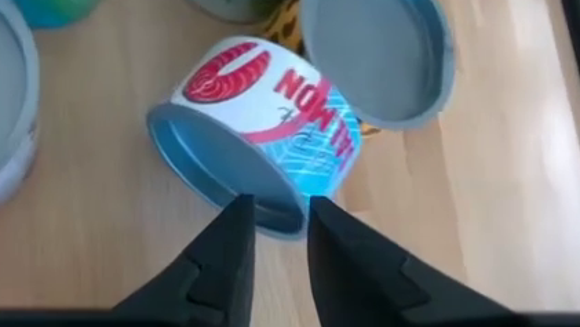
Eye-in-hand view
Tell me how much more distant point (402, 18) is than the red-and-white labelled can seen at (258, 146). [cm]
5.5
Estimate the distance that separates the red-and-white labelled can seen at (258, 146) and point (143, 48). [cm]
8.5
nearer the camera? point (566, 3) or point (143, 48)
point (143, 48)
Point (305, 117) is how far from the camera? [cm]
12.0
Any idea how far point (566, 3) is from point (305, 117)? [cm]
60.0
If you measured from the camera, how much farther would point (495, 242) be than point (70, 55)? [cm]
30.4
